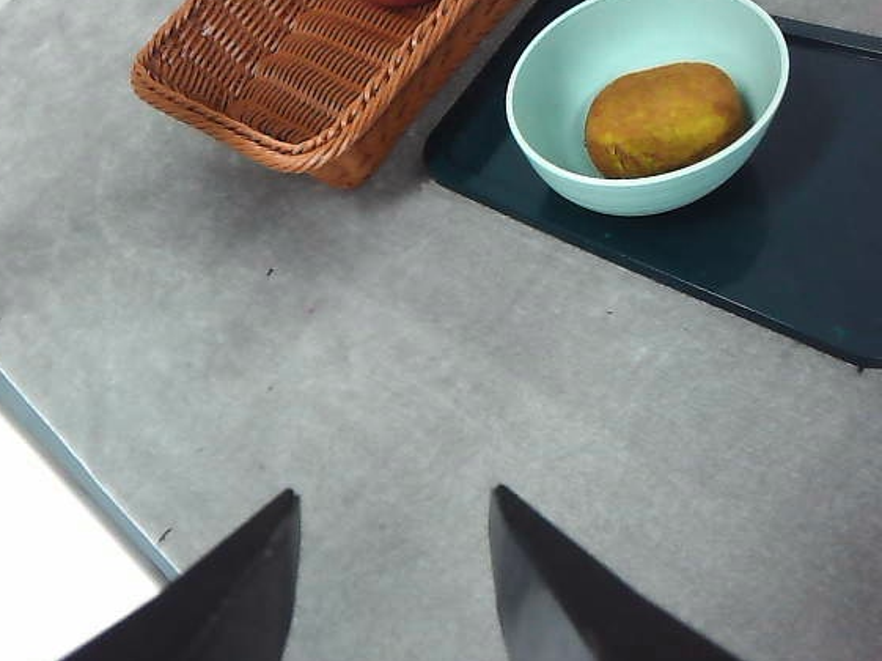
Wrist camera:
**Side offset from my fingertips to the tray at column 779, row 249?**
Right 17.4 centimeters.

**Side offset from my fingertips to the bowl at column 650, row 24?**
Right 12.8 centimeters.

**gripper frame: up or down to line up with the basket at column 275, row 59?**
Up.

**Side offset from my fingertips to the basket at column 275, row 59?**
Left 8.0 centimeters.

